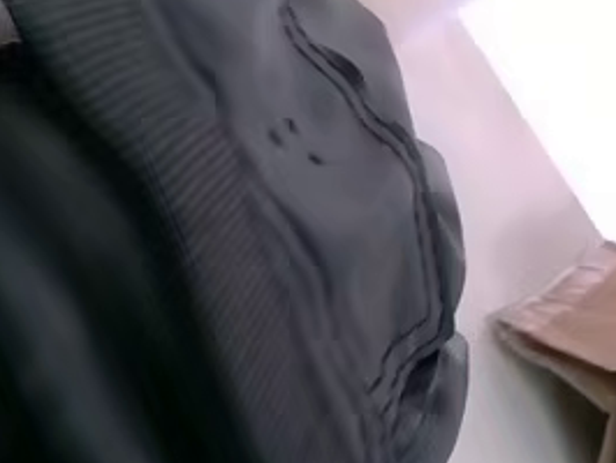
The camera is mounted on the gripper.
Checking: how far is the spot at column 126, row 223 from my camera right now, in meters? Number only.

0.08

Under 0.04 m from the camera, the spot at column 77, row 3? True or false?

False

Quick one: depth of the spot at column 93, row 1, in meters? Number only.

0.09

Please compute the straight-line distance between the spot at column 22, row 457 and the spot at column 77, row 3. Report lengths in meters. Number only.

0.04

